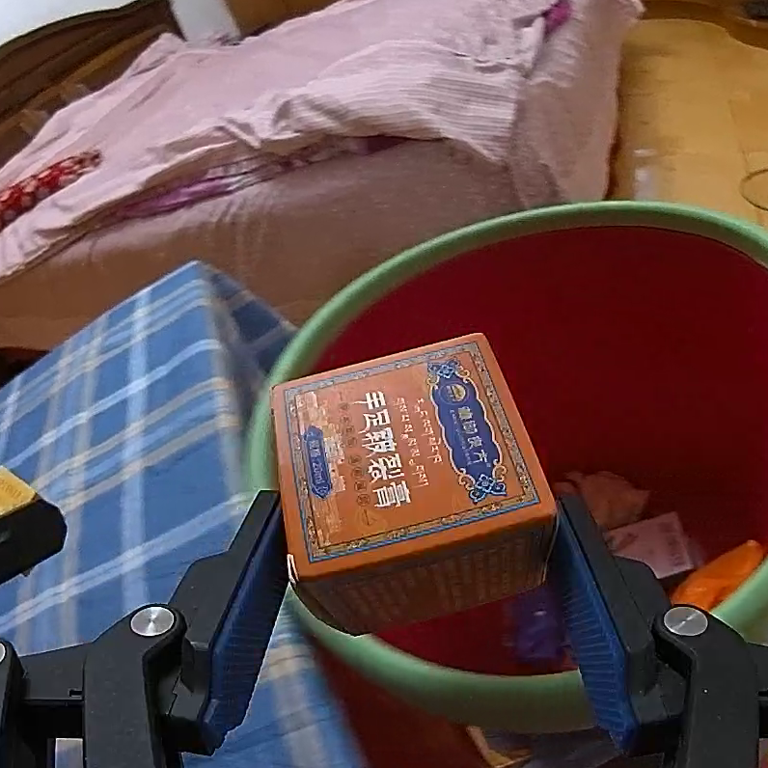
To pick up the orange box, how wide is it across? That'd be about 4.6cm.
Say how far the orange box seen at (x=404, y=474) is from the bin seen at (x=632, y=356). They're about 26.3cm apart.
